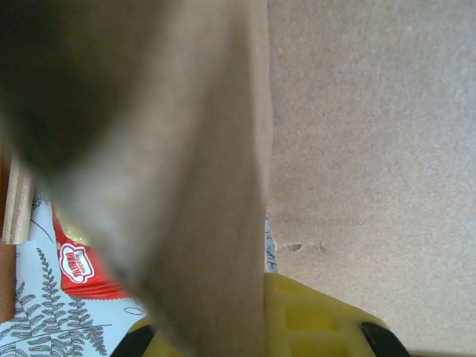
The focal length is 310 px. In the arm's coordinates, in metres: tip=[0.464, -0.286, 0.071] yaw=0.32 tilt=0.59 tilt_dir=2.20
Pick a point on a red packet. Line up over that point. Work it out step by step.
Red packet: at (78, 264)
Spot straight below the gripper: (280, 262)
Offset right in the image ≈ -0.100 m
Offset up in the image ≈ 0.000 m
Image right, in the arm's axes = (cos(yaw), sin(yaw)) = (cos(0.32), sin(0.32)) = (0.949, 0.315)
Image up, in the arm's axes = (-sin(yaw), cos(yaw)) = (-0.315, 0.949)
Move = offset right × image right + offset up × image up = -0.100 × (0.949, 0.315) + 0.000 × (-0.315, 0.949) = (-0.095, -0.032) m
Target = tip + move = (0.464, -0.286) + (-0.095, -0.032) = (0.369, -0.318) m
Length of the move = √((-0.095)² + (-0.032)²) = 0.100 m
Already lined up (within 0.02 m)? 0.100 ≥ 0.02, so no
